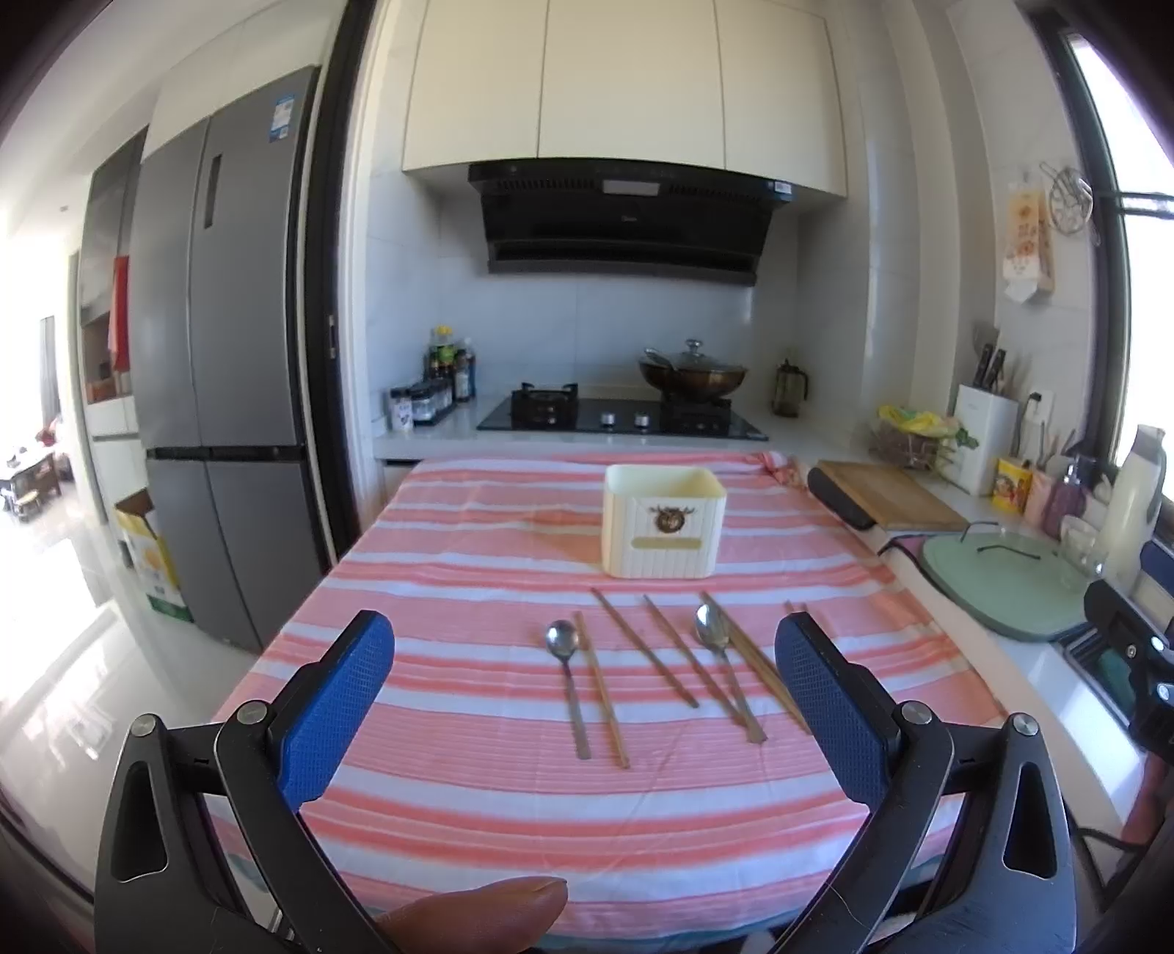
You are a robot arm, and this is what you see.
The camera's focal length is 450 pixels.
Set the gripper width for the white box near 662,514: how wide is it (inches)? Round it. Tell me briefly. Maybe 6 inches.
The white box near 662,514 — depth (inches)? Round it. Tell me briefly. 23 inches, roughly.
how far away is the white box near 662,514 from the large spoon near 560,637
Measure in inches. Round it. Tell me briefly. About 8 inches.
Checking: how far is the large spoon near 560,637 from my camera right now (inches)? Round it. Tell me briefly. Depth: 19 inches.
